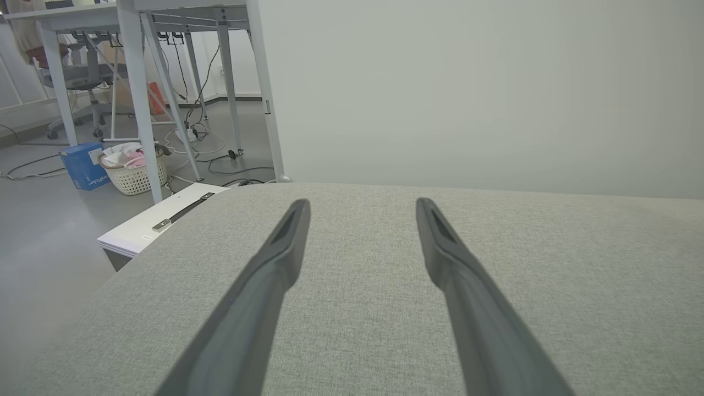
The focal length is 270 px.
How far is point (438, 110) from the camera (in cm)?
60.4
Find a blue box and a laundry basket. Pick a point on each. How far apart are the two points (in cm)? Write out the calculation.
Blue box: pixel (79, 155), depth: about 124.8 cm
Laundry basket: pixel (130, 179), depth: about 119.4 cm
Gap across the image: about 33.8 cm
Depth gap = 124.8 - 119.4 = 5.4 cm
Total distance = sqrt(gap across the image^2 + depth gap^2) = sqrt(33.8^2 + 5.4^2) = 34.2 cm
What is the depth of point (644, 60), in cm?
48.0
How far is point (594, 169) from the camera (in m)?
0.595
